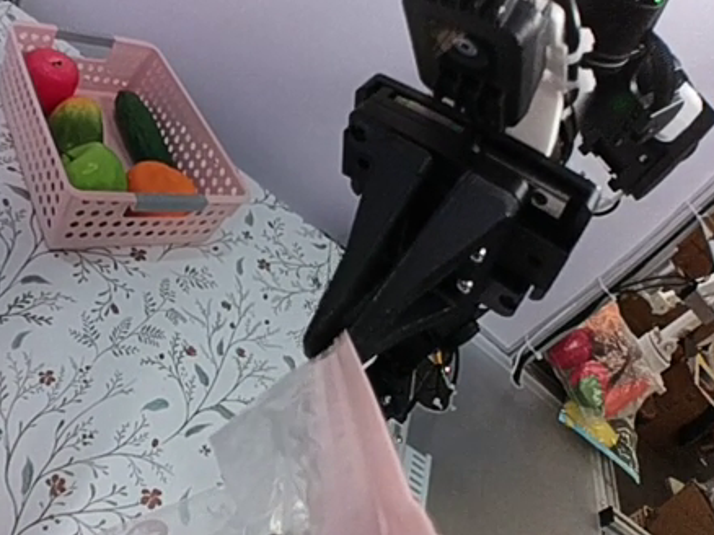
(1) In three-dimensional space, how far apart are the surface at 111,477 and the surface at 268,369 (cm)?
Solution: 20.7 centimetres
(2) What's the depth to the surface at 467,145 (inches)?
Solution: 7.5 inches
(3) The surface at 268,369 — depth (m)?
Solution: 0.538 metres
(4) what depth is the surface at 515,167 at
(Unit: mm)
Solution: 192 millimetres
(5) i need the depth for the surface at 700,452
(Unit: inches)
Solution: 157.2 inches
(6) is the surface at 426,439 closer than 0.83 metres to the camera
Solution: Yes
